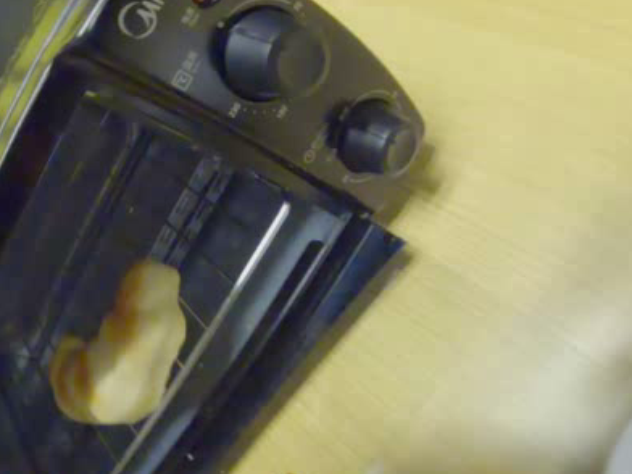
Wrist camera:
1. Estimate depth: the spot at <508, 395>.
22.7cm
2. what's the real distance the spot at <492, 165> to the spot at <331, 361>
15.4cm
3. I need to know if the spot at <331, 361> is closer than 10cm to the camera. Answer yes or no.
No
